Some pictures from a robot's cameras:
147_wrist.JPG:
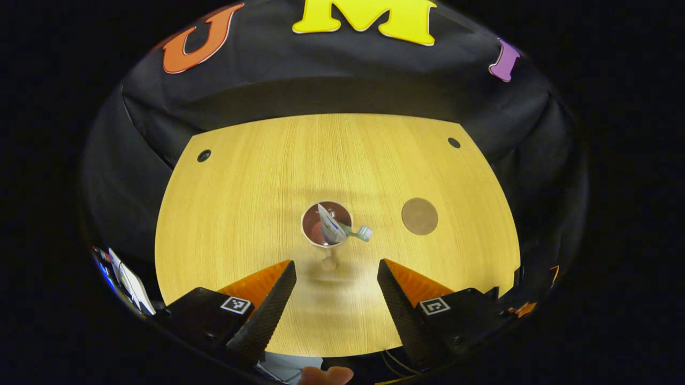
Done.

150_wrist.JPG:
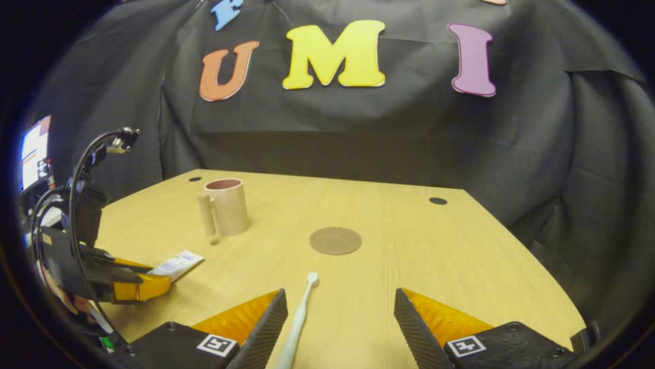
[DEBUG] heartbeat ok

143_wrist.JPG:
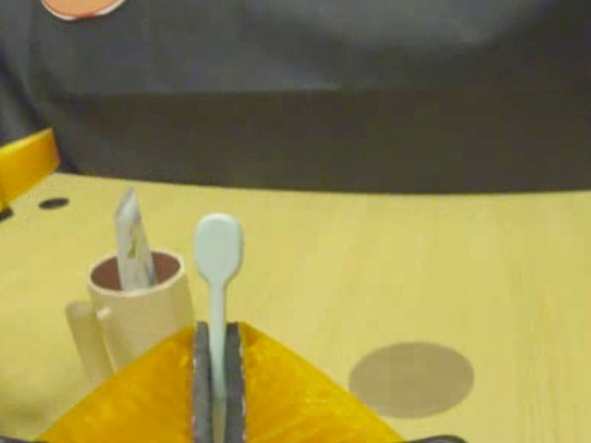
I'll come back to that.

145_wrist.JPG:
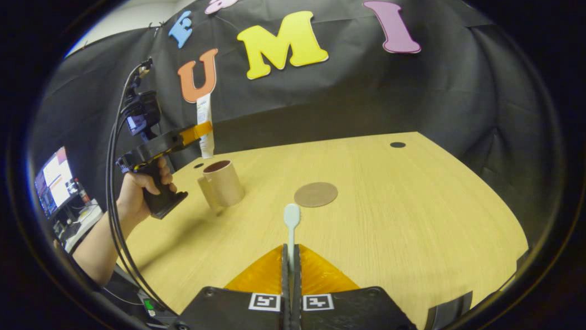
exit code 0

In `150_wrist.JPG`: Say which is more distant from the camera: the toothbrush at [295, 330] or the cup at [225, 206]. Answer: the cup
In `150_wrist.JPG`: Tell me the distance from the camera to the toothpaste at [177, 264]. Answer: 248 mm
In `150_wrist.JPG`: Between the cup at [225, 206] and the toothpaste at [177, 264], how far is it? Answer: 135 mm
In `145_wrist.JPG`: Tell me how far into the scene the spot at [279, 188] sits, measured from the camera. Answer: 393 mm
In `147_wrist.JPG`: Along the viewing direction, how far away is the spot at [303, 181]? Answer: 353 mm
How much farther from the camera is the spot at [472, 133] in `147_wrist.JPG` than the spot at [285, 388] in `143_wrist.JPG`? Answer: 429 mm
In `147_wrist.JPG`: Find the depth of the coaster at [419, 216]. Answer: 325 mm
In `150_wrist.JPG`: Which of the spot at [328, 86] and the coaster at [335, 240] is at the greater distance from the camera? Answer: the spot at [328, 86]
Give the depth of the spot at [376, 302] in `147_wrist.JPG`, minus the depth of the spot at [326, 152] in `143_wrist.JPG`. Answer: -410 mm
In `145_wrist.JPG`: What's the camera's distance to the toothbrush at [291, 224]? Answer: 143 mm
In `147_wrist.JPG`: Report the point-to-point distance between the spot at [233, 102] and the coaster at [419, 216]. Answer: 612 mm
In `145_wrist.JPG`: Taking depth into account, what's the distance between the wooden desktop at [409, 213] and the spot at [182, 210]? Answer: 485 mm
